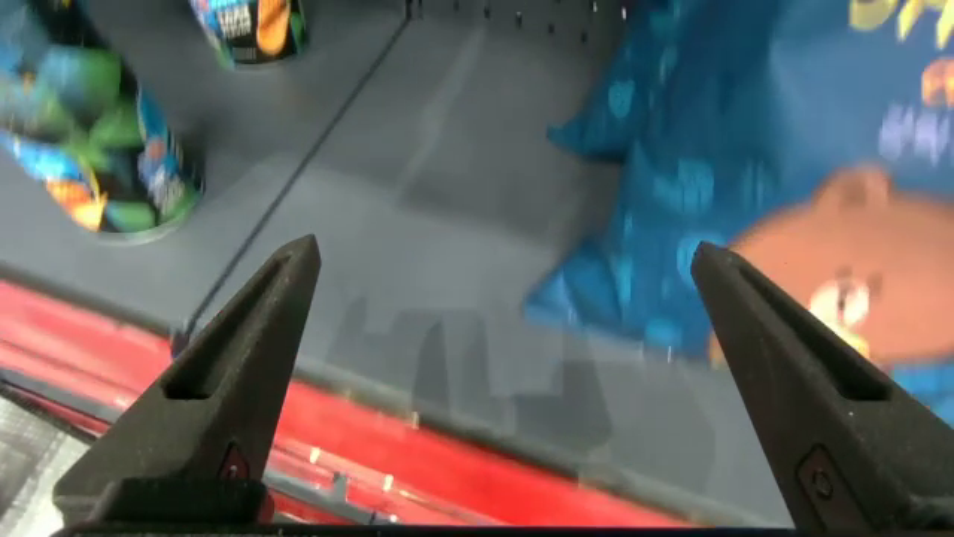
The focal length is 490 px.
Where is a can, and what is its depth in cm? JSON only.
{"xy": [87, 136], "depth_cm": 20.7}
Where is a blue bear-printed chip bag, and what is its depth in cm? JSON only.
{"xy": [598, 134], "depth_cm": 29.2}
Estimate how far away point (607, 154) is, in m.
0.30
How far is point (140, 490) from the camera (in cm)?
6.0
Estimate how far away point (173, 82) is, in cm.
33.4
